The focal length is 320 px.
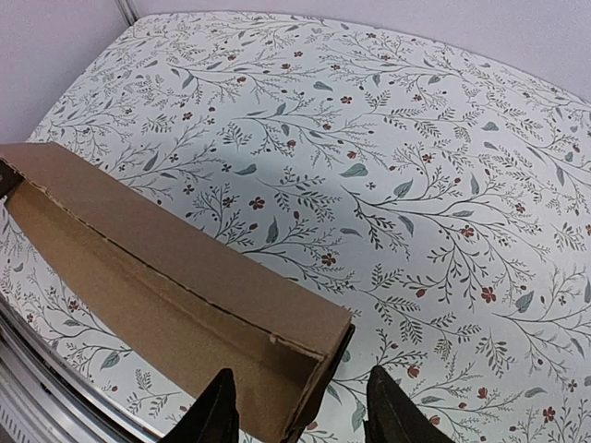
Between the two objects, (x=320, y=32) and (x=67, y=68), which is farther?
(x=67, y=68)

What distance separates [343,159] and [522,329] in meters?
0.29

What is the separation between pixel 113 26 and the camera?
629mm

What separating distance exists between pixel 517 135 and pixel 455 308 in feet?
0.94

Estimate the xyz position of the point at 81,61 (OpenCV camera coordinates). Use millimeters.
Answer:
(-533, -393, 587)

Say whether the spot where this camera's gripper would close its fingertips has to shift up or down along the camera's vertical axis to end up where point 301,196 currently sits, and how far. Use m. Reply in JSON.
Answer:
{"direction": "up", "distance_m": 0.079}

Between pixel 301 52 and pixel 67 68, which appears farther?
pixel 67 68

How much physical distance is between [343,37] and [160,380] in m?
0.59

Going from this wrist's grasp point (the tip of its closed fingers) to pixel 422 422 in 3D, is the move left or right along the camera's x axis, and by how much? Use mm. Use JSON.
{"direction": "right", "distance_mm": 28}

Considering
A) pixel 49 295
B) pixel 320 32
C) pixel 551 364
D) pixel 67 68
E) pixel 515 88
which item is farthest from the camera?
pixel 67 68

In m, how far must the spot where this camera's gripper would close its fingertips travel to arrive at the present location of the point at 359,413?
0.21

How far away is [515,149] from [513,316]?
23.5 centimetres

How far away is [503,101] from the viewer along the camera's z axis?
0.41 metres

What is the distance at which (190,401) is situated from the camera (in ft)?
0.87

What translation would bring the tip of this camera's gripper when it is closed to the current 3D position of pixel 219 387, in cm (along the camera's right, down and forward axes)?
(-2.3, -0.6, -1.5)

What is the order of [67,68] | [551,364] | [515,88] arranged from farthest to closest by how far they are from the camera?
[67,68]
[515,88]
[551,364]

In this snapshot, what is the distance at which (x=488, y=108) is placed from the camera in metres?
0.40

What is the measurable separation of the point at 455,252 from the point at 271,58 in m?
0.41

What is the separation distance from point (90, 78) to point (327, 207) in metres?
0.60

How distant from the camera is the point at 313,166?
37.5 cm

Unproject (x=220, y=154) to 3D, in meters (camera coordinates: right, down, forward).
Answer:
(-0.100, -0.085, 0.397)

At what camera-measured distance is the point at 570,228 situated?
0.31 metres

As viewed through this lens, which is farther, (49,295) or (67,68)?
(67,68)

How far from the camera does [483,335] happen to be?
27.0 cm

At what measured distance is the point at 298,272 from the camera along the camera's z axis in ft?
1.05

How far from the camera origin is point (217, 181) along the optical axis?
1.243 feet

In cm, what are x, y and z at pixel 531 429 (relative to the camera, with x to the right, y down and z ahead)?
(24.7, 22.1, 21.4)
